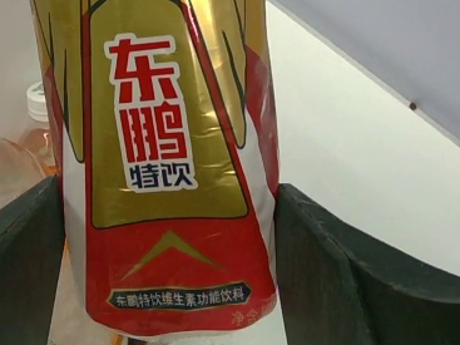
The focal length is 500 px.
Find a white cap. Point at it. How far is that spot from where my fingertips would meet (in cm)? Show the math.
Where the fingertips would meet: at (169, 193), depth ~ 14.9 cm
White cap: at (35, 107), depth ~ 33.1 cm
Ahead = object depth - fingertip depth = 33.1 - 14.9 = 18.2 cm
Right of the fingertips ~ -9.3 cm
Down from the fingertips ~ -3.5 cm
Distance = sqrt(ahead**2 + right**2 + down**2) = sqrt(18.2**2 + (-9.3)**2 + (-3.5)**2) = 20.7 cm
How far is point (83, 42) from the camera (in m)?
0.111
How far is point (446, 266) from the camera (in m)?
0.493
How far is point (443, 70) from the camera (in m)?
0.534
